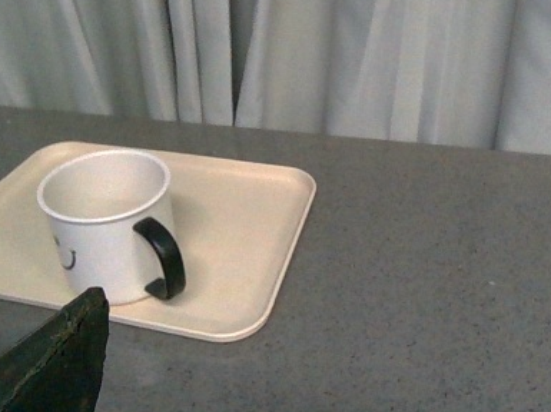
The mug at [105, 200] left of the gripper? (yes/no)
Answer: yes
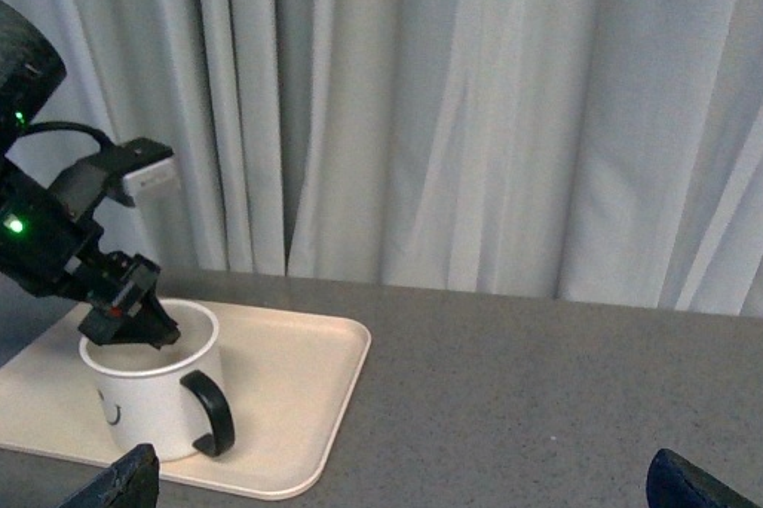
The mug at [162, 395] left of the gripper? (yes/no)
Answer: yes
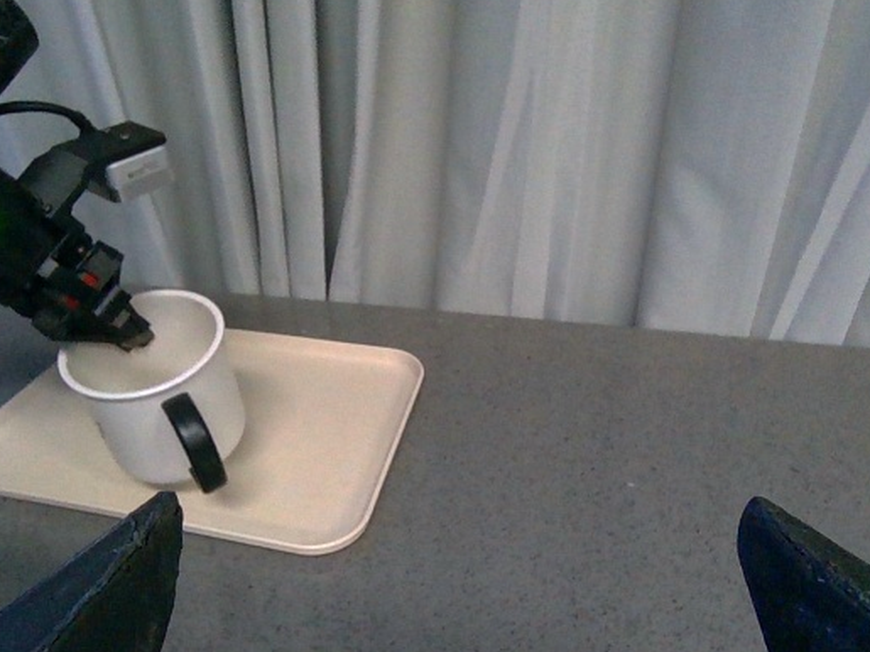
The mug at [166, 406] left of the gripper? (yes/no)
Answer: yes
